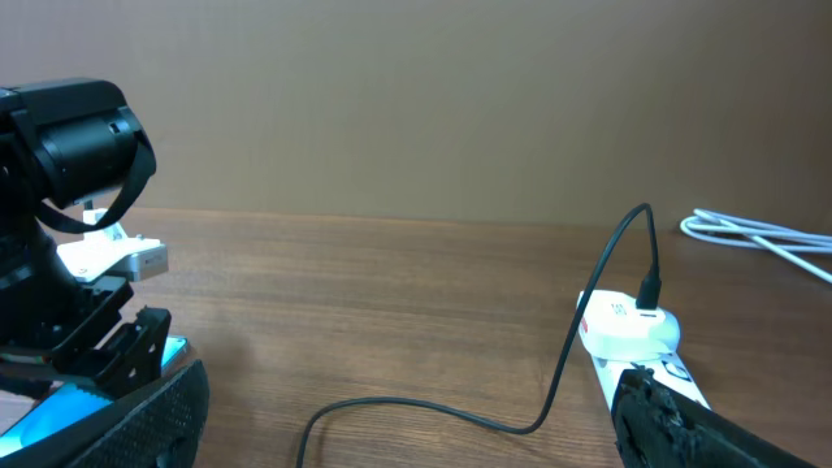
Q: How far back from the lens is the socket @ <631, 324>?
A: 32.6 cm
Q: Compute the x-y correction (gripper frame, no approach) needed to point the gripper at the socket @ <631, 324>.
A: 16.9 cm right, 12.9 cm down
